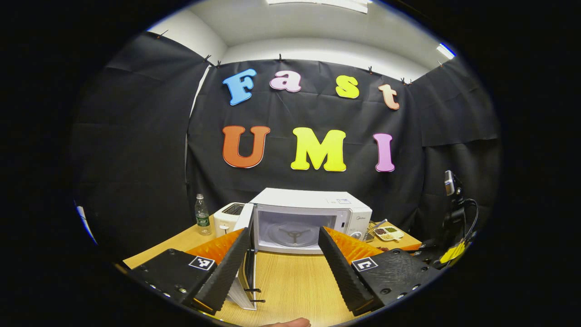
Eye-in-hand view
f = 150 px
What's the depth of the point at (x=349, y=265) in this frame, in millimetres? -> 67 mm
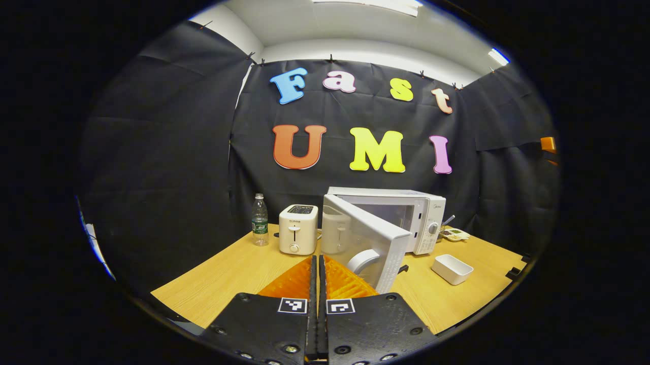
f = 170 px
What's the depth of the toaster near (x=298, y=229) in this frame, in millimetres? -> 476 mm
